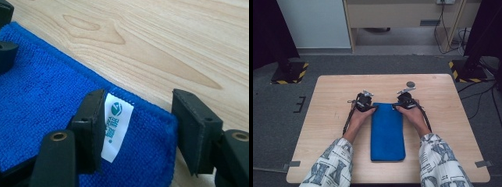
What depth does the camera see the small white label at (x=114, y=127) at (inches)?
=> approx. 3.5 inches
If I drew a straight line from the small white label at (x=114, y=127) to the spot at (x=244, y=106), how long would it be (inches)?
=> approx. 3.1 inches
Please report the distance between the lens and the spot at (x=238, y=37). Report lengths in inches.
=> approx. 5.3 inches
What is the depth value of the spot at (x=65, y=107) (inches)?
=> approx. 3.9 inches
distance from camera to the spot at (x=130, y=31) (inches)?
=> approx. 5.7 inches
